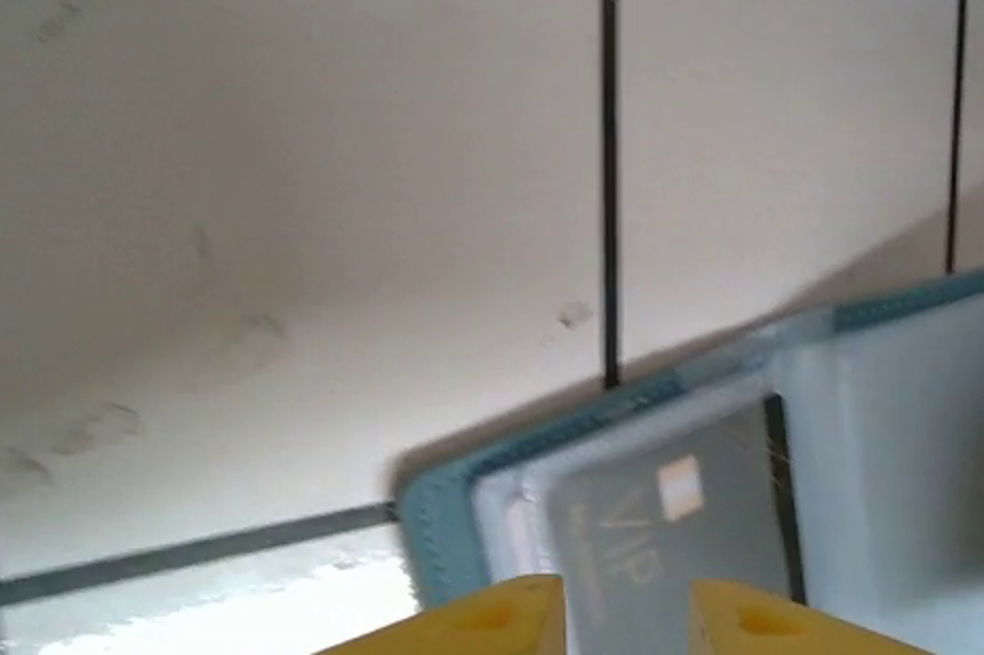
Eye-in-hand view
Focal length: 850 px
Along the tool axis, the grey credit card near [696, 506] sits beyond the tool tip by 6.3 centimeters.
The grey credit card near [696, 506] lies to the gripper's right.
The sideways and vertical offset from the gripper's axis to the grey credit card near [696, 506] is 1.4 centimeters right and 3.6 centimeters down.
